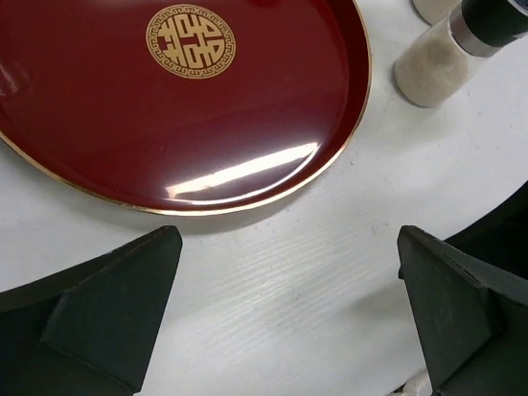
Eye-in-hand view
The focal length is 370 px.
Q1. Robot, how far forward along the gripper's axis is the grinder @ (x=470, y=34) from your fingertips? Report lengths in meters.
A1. Counting only the direction the gripper points, the grinder @ (x=470, y=34) is ahead of the jaw tips by 0.192 m.

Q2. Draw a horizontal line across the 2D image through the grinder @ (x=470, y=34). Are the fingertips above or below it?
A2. In the 2D image, the fingertips are below the grinder @ (x=470, y=34).

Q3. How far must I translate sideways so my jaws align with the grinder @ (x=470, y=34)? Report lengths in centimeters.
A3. Laterally, the grinder @ (x=470, y=34) lies away from the gripper tips by 13.5 cm right.

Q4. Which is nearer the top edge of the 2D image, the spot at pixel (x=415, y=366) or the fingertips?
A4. The fingertips are nearer the top of the 2D image than the spot at pixel (x=415, y=366).

